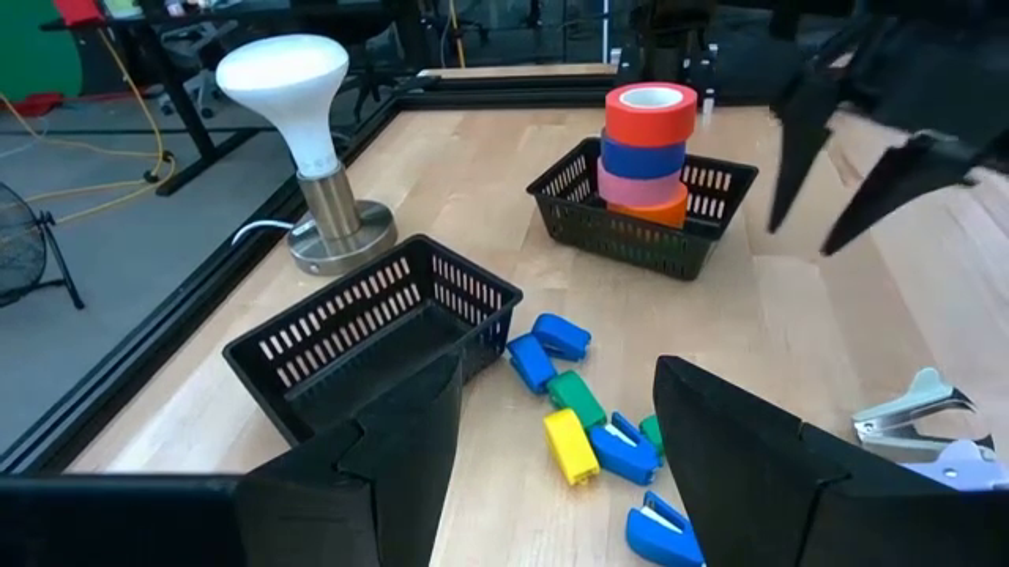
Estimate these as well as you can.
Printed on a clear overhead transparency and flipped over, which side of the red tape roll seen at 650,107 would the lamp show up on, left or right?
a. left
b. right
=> b
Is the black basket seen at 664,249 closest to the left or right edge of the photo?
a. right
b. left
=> a
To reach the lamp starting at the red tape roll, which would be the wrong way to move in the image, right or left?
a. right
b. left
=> a
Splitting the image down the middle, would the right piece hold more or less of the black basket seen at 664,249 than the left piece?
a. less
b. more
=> b
